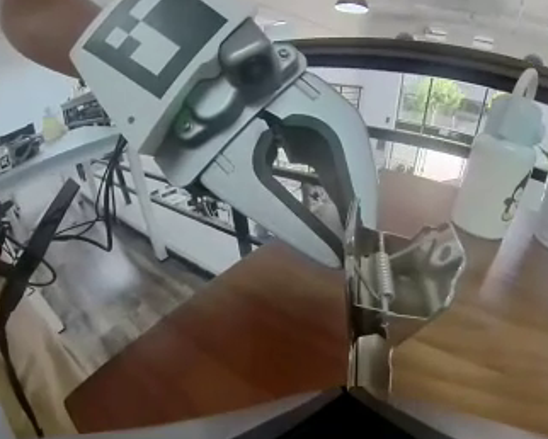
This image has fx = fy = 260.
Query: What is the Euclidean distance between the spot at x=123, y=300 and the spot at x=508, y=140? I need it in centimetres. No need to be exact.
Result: Roughly 165 centimetres in a straight line.
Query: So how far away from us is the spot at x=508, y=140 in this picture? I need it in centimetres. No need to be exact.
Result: 21 centimetres or so.
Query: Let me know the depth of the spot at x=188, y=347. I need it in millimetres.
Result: About 180 millimetres from the camera.
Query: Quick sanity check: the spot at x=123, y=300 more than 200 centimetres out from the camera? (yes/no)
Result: no
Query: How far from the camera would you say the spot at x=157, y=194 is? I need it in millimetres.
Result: About 1722 millimetres from the camera.
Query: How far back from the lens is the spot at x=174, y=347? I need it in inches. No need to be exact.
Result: Approximately 7 inches.
